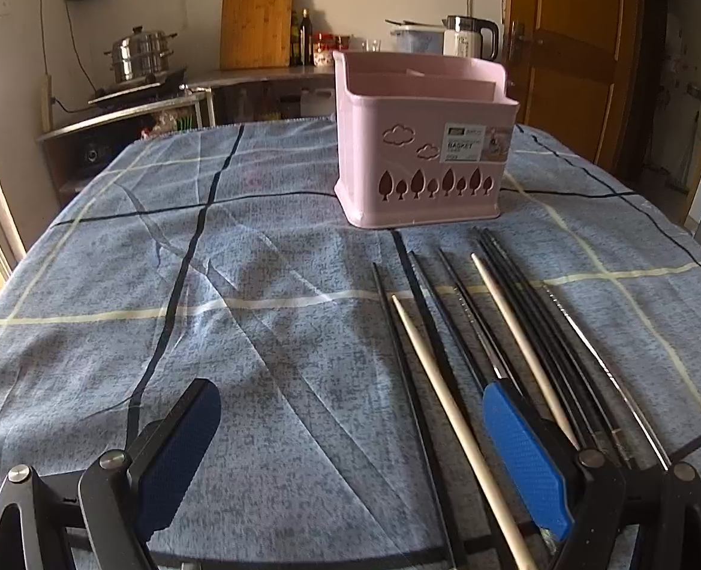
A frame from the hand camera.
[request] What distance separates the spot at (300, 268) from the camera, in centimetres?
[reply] 25.9
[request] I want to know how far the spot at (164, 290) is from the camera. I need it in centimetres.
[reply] 23.7
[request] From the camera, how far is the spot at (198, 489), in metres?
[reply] 0.133
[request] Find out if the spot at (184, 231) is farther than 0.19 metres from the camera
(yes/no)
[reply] Yes
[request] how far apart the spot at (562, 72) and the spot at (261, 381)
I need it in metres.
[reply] 1.735
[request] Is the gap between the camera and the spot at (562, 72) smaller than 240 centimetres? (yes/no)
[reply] Yes
